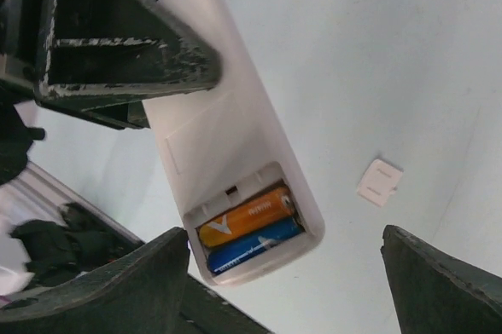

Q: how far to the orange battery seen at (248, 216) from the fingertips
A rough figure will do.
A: 21 millimeters.
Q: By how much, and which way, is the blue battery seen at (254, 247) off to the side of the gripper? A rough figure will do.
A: 12 millimeters left.
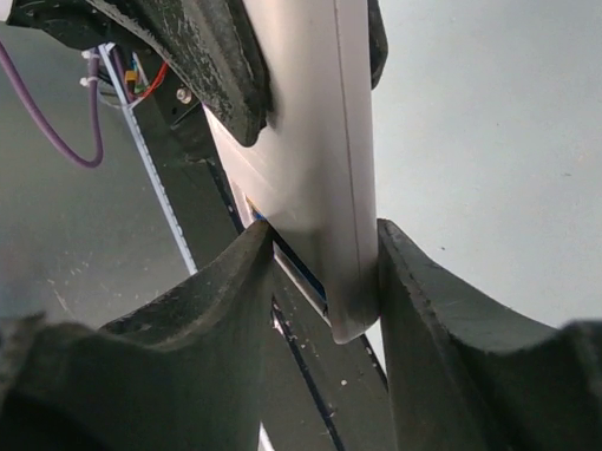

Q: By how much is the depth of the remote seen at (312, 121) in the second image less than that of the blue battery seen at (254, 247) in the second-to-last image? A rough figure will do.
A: 55 millimeters.
